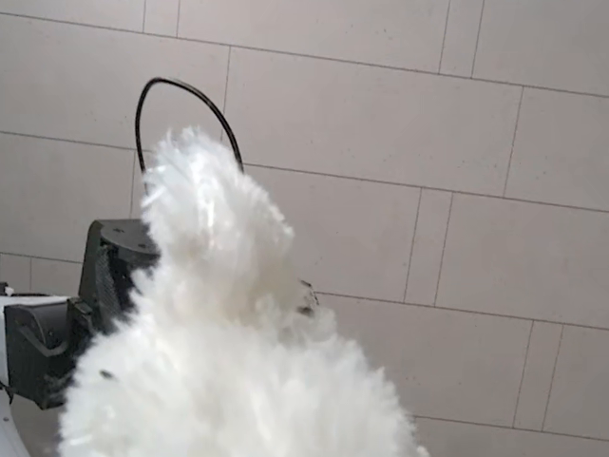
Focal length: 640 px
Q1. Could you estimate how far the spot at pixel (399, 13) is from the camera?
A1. 0.736 metres.

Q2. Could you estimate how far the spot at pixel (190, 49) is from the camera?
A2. 0.725 metres.

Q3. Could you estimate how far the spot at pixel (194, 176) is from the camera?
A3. 0.118 metres.

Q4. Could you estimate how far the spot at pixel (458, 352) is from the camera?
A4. 0.784 metres.

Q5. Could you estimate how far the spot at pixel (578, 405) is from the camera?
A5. 0.797 metres.

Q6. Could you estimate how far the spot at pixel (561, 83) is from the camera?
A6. 0.752 metres.

